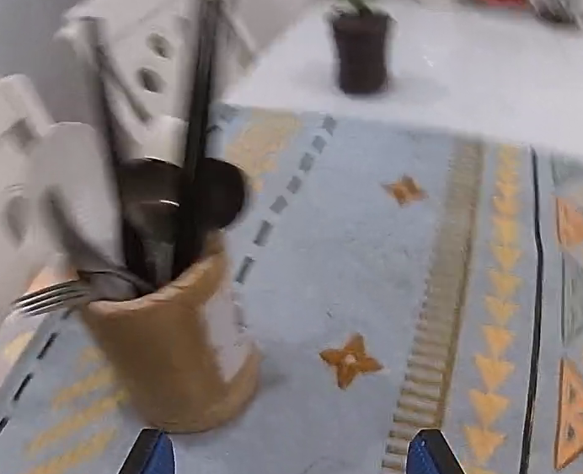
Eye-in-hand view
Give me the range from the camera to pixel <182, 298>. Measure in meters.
About 0.248 m.
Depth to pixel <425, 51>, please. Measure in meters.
About 0.738 m from the camera.
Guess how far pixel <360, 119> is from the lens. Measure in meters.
Roughly 0.595 m from the viewpoint.
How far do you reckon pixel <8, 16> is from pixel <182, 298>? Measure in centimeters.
Roughly 97.3 cm.
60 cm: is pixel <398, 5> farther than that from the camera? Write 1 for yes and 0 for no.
1
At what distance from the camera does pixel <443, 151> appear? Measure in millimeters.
The depth is 536 mm.
